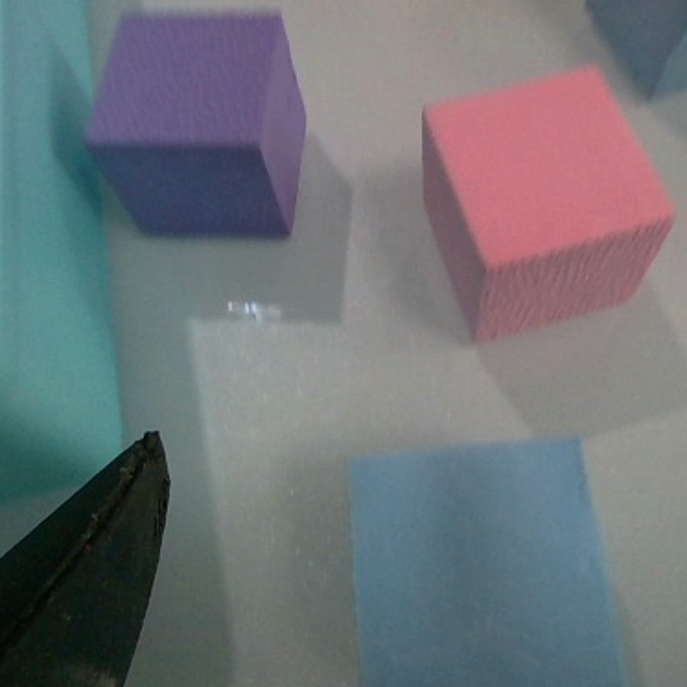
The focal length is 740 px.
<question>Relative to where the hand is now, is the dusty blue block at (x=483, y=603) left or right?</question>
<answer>right</answer>
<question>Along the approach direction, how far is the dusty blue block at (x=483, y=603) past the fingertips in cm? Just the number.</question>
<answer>3.6</answer>
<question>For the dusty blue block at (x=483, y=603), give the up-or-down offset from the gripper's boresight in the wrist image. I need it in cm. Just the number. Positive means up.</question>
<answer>-8.8</answer>
